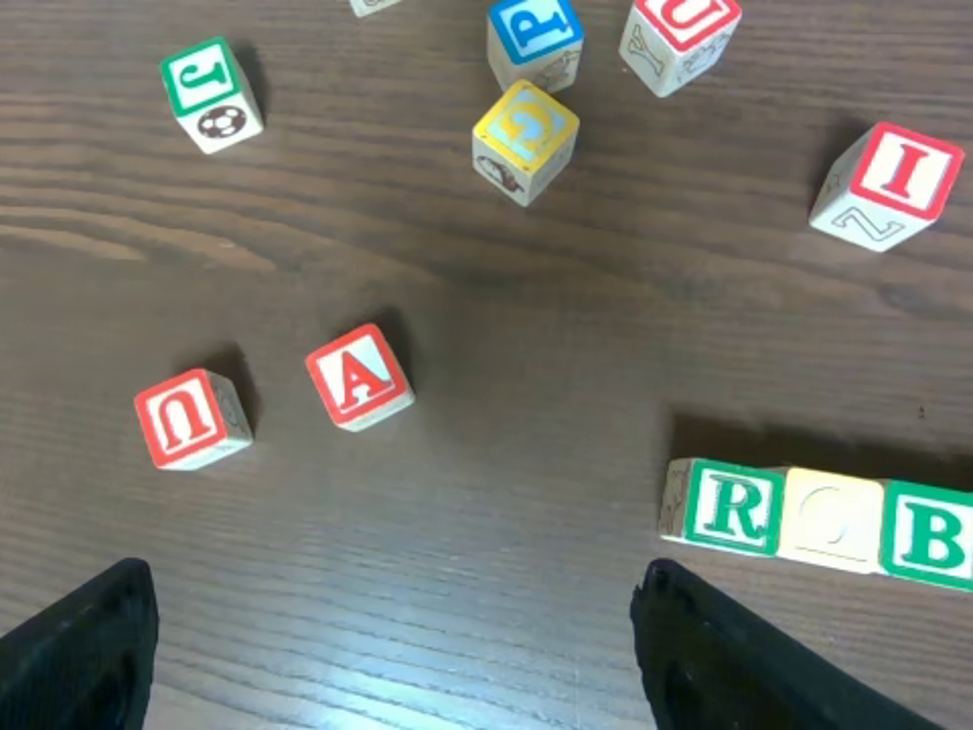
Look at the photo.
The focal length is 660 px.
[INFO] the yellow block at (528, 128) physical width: 2.9 cm
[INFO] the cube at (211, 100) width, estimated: 3.4 cm
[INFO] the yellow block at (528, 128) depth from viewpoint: 25.0 cm
